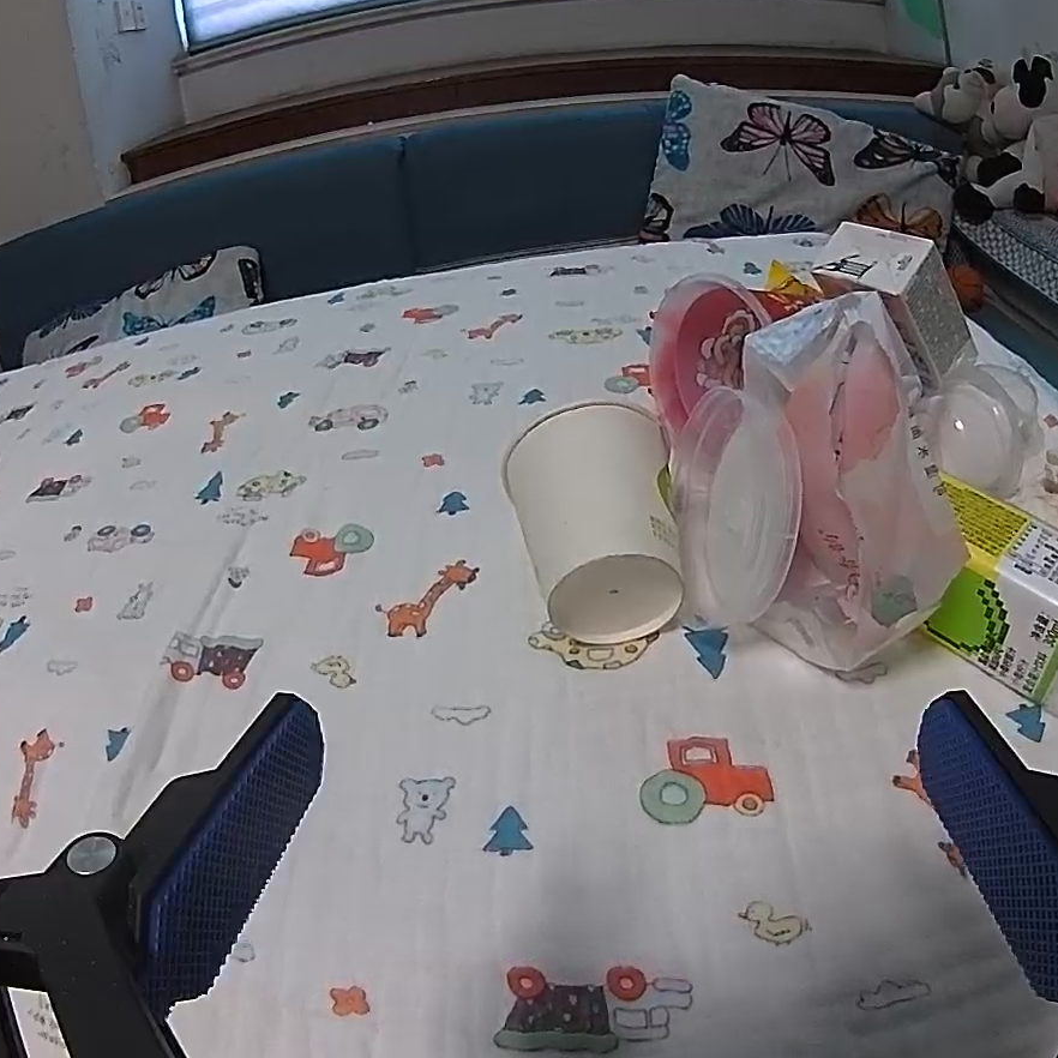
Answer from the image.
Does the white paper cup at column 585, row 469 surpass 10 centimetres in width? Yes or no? no
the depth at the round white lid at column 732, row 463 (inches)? approximately 11.0 inches
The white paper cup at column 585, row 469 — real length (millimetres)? approximately 101 millimetres
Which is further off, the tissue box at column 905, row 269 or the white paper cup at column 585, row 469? the tissue box
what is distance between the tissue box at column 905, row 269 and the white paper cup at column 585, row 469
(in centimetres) approximately 20.4 centimetres
